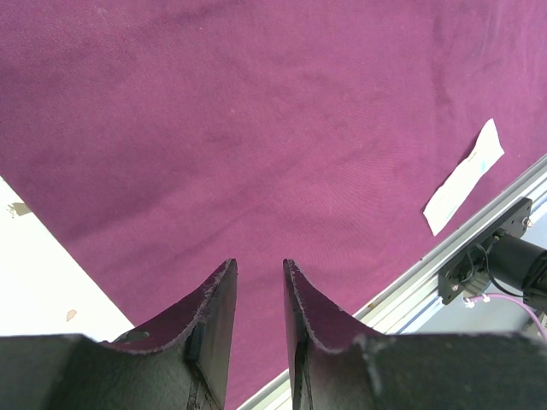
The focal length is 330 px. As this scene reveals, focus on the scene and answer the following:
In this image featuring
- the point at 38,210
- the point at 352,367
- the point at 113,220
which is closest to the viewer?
the point at 352,367

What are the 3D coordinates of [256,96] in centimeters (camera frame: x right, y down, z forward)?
(-1.3, -6.6, 19.9)

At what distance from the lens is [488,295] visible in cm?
52.5

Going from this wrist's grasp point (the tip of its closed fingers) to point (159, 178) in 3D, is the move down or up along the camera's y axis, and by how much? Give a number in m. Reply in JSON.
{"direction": "up", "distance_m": 0.041}

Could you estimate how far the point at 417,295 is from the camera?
0.421 meters

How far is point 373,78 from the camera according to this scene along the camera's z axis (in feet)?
0.793

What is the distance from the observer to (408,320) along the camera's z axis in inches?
16.84

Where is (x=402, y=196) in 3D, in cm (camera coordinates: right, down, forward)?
(11.8, -1.1, 31.6)

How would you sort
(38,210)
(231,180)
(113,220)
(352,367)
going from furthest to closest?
(231,180), (113,220), (38,210), (352,367)

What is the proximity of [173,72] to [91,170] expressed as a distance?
65mm

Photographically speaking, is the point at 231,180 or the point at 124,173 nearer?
the point at 124,173

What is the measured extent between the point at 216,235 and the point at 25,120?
0.387ft

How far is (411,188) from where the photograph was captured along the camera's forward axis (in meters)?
0.319

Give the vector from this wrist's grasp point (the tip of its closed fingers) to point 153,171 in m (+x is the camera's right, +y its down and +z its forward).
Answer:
(-0.061, -0.044, 0.034)

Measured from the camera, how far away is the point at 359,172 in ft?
0.891

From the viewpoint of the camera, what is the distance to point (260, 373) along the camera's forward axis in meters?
0.301

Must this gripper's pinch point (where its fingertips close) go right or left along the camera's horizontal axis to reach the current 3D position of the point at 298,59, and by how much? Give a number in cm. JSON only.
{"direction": "right", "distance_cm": 2.0}

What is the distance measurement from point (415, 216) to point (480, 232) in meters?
0.173

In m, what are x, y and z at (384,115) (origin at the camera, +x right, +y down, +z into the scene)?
(0.083, -0.073, 0.263)

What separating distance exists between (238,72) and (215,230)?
9.8 centimetres

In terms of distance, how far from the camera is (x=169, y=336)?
70 millimetres

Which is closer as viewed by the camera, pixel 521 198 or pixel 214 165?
pixel 214 165

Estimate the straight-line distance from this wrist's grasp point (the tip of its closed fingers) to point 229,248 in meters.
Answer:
0.085

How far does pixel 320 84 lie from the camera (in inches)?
8.66

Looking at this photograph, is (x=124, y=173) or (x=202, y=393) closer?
(x=202, y=393)

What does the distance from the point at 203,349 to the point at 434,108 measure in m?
0.293
